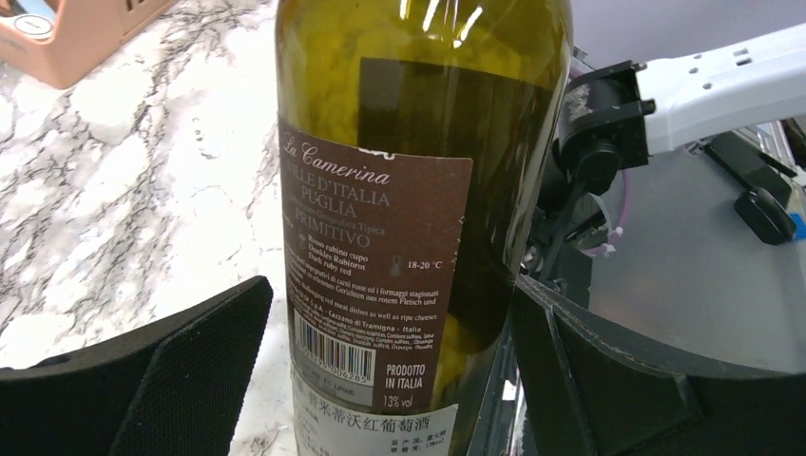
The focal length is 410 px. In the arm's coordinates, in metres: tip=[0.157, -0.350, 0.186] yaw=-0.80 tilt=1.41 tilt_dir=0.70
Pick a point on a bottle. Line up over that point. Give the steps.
Bottle: at (421, 81)
Going straight down, the gripper lands at: (386, 285)
Error right in the picture ~ -0.021 m (measured parallel to the ground, though from here the point appears right of the landing spot)
Error up in the picture ~ 0.009 m
Picture right, in the arm's axes = (cos(yaw), sin(yaw)) = (cos(-0.80), sin(-0.80)) = (0.697, -0.717)
Picture up, in the arm's axes = (-sin(yaw), cos(yaw)) = (0.717, 0.697)
Move = error right * picture right + error up * picture up = -0.021 * (0.697, -0.717) + 0.009 * (0.717, 0.697) = (-0.008, 0.021) m
New position = tip + move = (0.157, -0.350) + (-0.008, 0.021) = (0.149, -0.329) m
Distance to move = sqrt((-0.008)**2 + 0.021**2) = 0.022 m
Lined up already (within 0.02 m)? 0.022 >= 0.02, so no
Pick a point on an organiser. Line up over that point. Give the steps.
Organiser: at (54, 47)
Going straight down, the gripper lands at: (386, 285)
Error right in the picture ~ -0.202 m
Error up in the picture ~ 0.196 m
Picture right, in the arm's axes = (cos(yaw), sin(yaw)) = (cos(-0.80), sin(-0.80)) = (0.697, -0.717)
Picture up, in the arm's axes = (-sin(yaw), cos(yaw)) = (0.717, 0.697)
Move = error right * picture right + error up * picture up = -0.202 * (0.697, -0.717) + 0.196 * (0.717, 0.697) = (0.000, 0.281) m
New position = tip + move = (0.157, -0.350) + (0.000, 0.281) = (0.157, -0.069) m
Distance to move = sqrt(0.000**2 + 0.281**2) = 0.281 m
Lined up already (within 0.02 m)? 0.281 >= 0.02, so no
